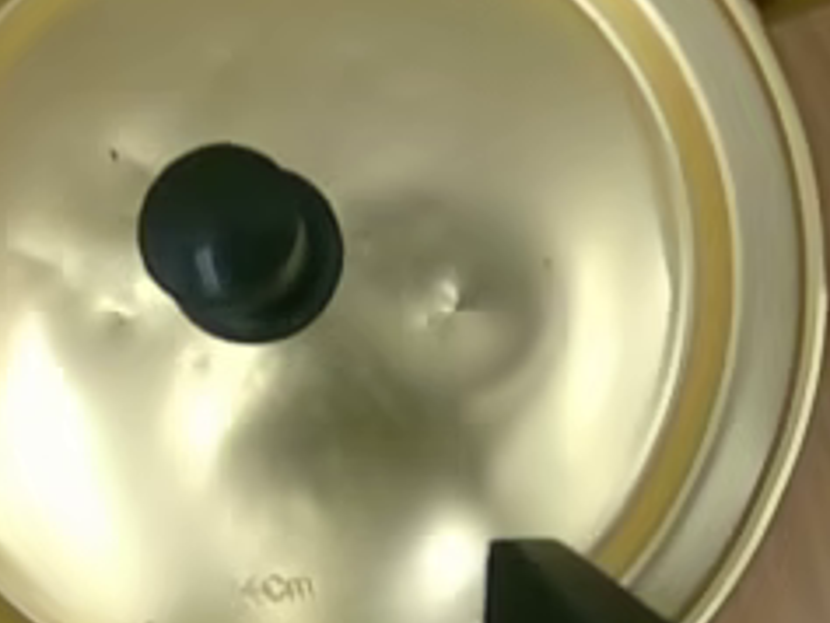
1. Tell me if the black knob is wider than 5 centimeters. (Y/N)
N
